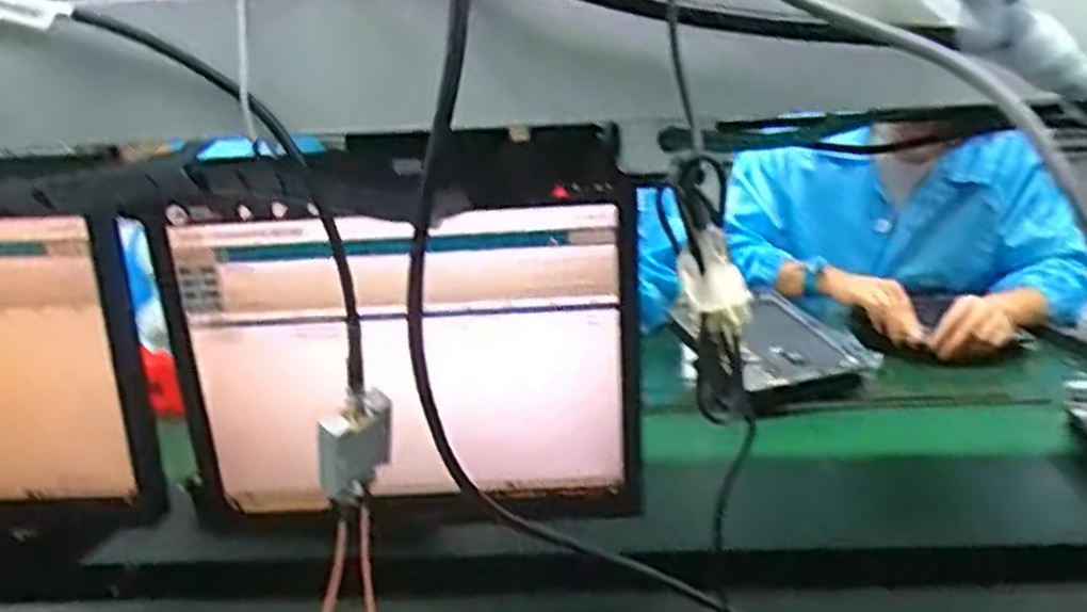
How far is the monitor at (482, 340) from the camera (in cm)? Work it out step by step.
Edges: (191, 346), (636, 346)
True size ≈ 35.8 cm
Size in pixels = 636 - 191 = 445 px
Focal length ≈ 850 px
Depth = focal length · true size / size in pixels = 850 · 35.8 / 445 = 68.4 cm
